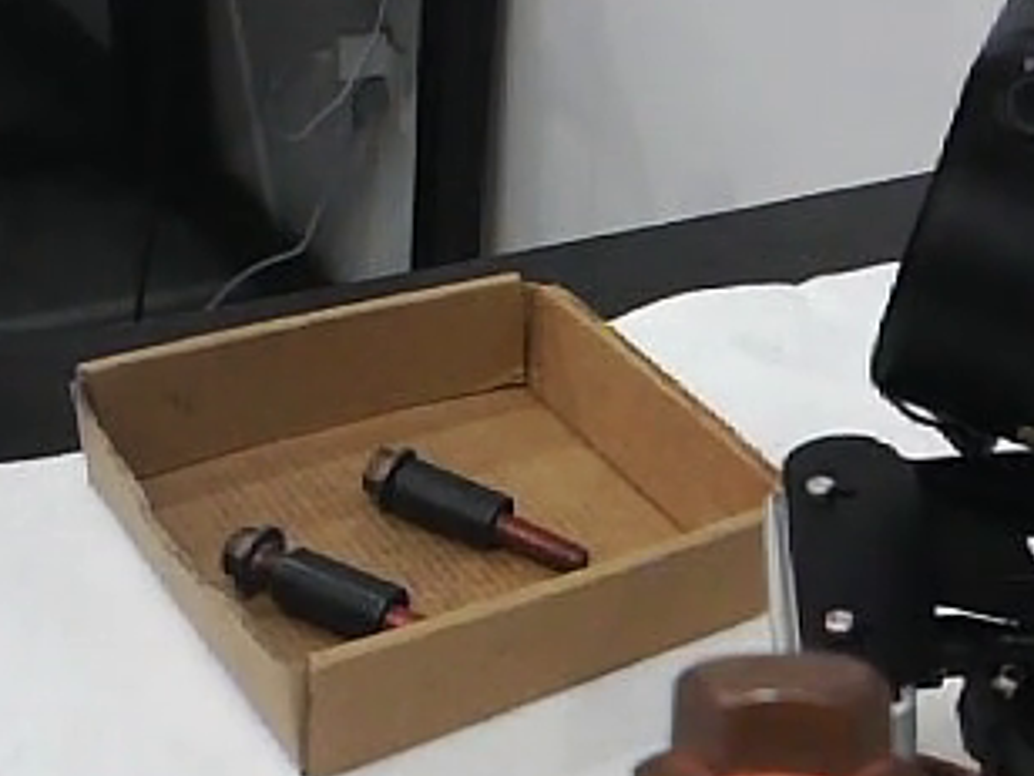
Judging by the image, how wide do you think the cardboard box is?
16.6 cm.
Which is the far one, the cardboard box or the rusty-brown hex-head steel bolt near <783, 764>?
The cardboard box.
Any idea how far the rusty-brown hex-head steel bolt near <783, 764> is from the cardboard box near <216, 435>?
44.7 cm.
